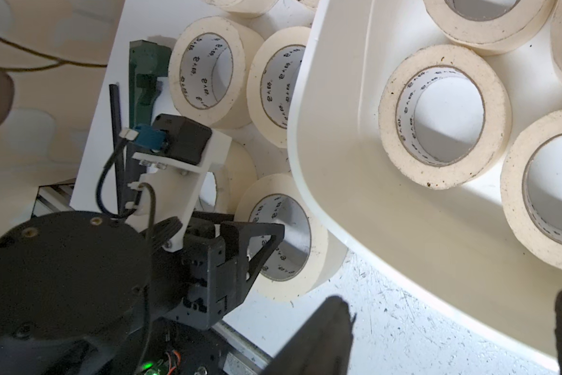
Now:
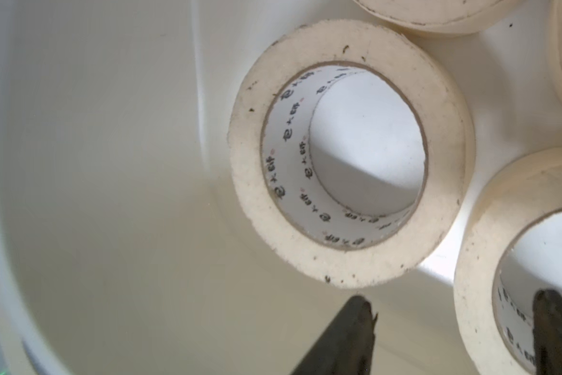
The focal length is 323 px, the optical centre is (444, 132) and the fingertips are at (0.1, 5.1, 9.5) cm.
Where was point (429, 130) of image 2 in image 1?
[485, 96]
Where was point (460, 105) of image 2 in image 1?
[502, 85]
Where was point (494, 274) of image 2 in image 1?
[522, 174]
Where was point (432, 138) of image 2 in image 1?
[487, 100]
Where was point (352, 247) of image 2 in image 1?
[443, 164]
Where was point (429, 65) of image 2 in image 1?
[485, 64]
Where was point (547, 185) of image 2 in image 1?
[550, 122]
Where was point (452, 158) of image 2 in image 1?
[498, 111]
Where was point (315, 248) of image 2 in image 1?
[422, 167]
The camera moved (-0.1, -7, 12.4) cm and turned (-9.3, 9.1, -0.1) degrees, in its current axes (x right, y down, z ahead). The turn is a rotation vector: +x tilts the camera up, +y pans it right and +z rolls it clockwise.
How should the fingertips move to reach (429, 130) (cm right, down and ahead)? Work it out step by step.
Match in image 1: (485, 96)
Lens distortion: small
With the camera's turn undone = (485, 96) rotated by (9.3, -9.1, 0.1) degrees = (434, 42)
Parallax in y = 42 - 130 = -88 px
Pixels from centre = 42 - 132 = -90 px
Depth = (focal length * move down - pixels from centre * move ahead) / parallax = (323 * (-7) - (-90) * 12.4) / (-88) = (-2261 - (-1116)) / (-88) = -1145 / (-88) = 13.0 cm
Right of the camera = (x - centre x) * depth / focal length = (429 - 444) * 13.0 / 323 = -0.6 cm
Down from the camera = (y - centre y) * depth / focal length = (130 - 132) * 13.0 / 323 = -0.1 cm
From the fingertips = (right, down, depth) - fingertips = (-0.6, -0.1, 13.0) - (0.1, 5.1, 9.5) = (-0.7, -5.2, 3.5) cm
Between the fingers? no
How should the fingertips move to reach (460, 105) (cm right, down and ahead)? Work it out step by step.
Match in image 1: (502, 85)
Lens distortion: small
With the camera's turn undone = (502, 85) rotated by (9.3, -9.1, 0.1) degrees = (451, 31)
Parallax in y = 31 - 105 = -74 px
Pixels from centre = 31 - 132 = -101 px
Depth = (focal length * move down - pixels from centre * move ahead) / parallax = (323 * (-7) - (-101) * 12.4) / (-74) = (-2261 - (-1252.4)) / (-74) = -1008.6 / (-74) = 13.6 cm
Right of the camera = (x - centre x) * depth / focal length = (460 - 444) * 13.6 / 323 = 0.7 cm
Down from the camera = (y - centre y) * depth / focal length = (105 - 132) * 13.6 / 323 = -1.1 cm
From the fingertips = (right, down, depth) - fingertips = (0.7, -1.1, 13.6) - (0.1, 5.1, 9.5) = (0.6, -6.2, 4.1) cm
Between the fingers? no
